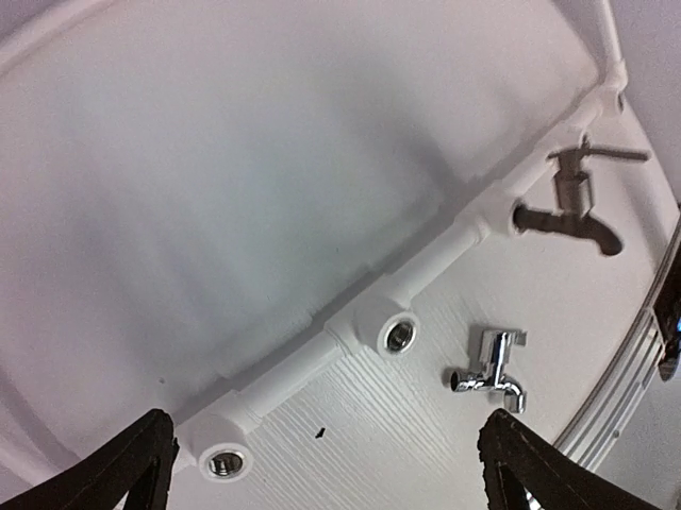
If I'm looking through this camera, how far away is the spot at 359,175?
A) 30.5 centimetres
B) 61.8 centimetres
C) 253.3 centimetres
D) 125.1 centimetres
A
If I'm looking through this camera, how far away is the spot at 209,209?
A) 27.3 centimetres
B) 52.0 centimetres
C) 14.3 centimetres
A
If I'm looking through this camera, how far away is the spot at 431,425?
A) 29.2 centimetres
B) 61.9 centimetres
A
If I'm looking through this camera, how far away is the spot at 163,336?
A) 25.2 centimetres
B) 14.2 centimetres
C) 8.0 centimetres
A
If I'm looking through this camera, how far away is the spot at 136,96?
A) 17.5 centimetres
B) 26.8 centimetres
B
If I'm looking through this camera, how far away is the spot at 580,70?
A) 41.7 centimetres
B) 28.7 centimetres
A
